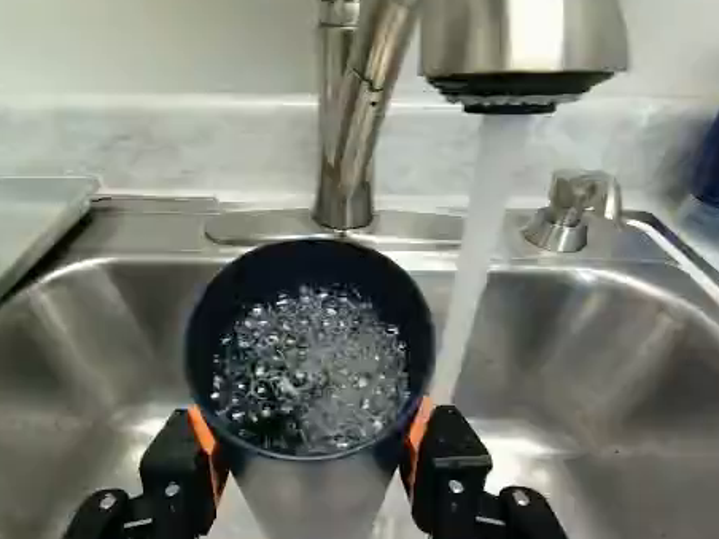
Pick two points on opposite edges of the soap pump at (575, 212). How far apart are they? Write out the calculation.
Actual size ≈ 7.0 cm
Edge pixels: (555, 251), (599, 170)
Size in pixels = √((599 - 555)² + (251 - 170)²) = 92 px
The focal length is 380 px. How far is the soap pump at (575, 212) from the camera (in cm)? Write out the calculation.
Depth = focal length × actual size / size in pixels = 380 × 7.0 / 92 = 28.9 cm
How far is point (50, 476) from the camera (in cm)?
32.4
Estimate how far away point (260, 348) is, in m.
0.14
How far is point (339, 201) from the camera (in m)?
0.31
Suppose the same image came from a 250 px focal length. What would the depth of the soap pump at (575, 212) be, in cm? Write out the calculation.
Depth = focal length × actual size / size in pixels = 250 × 7.0 / 92 = 19.0 cm
